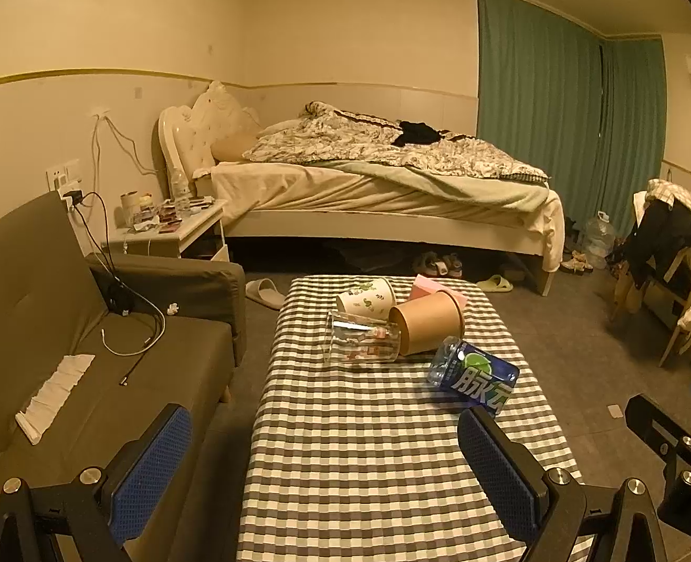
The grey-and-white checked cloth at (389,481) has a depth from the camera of 28.7 cm.
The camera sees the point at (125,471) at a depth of 5.9 cm.
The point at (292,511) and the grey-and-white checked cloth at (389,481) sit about 10.5 cm from each other.
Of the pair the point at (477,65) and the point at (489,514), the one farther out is the point at (477,65).
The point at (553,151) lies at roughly 269.1 cm from the camera.
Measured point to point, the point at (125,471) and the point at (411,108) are 311.5 cm apart.
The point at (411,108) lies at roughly 262.5 cm from the camera.
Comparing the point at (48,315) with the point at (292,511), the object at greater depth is the point at (48,315).
